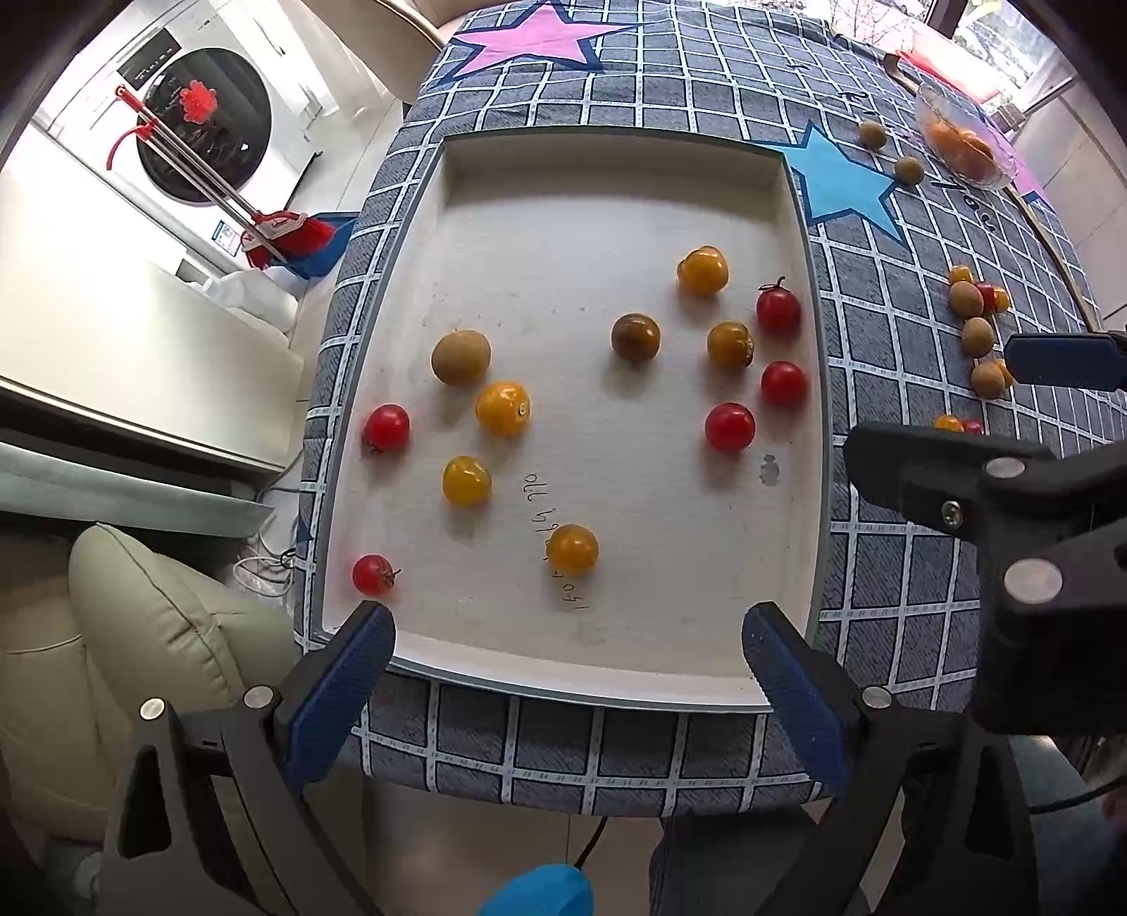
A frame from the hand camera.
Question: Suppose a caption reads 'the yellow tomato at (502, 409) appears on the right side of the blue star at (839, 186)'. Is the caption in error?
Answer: Yes.

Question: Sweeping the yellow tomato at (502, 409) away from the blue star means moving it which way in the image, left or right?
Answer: Left.

